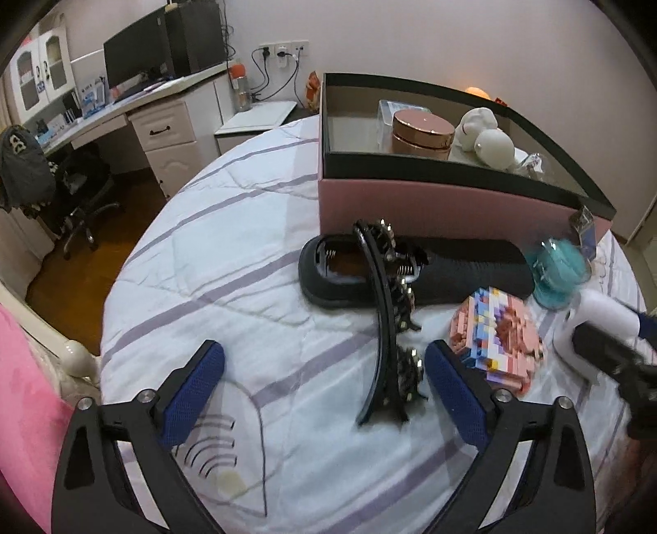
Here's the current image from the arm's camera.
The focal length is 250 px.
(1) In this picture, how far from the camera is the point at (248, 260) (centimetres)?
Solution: 14.1 cm
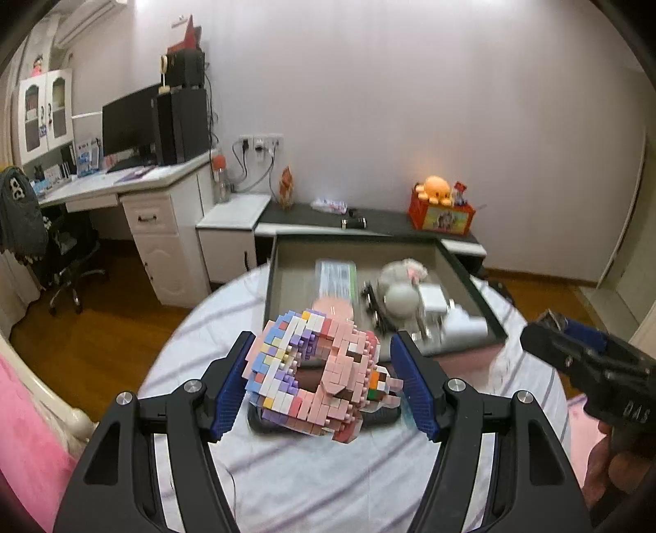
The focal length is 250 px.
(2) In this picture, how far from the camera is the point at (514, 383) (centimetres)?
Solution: 23.7 cm
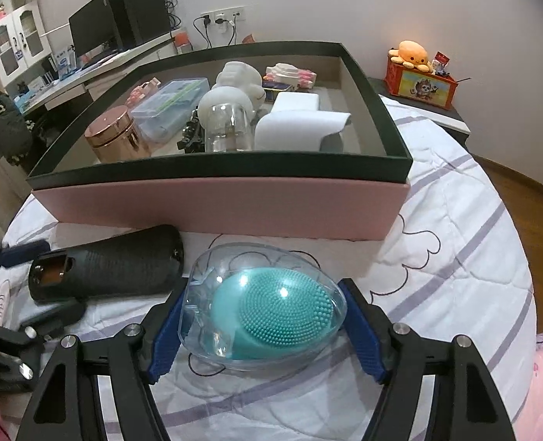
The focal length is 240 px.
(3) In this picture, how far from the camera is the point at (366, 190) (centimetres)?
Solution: 9.9 cm
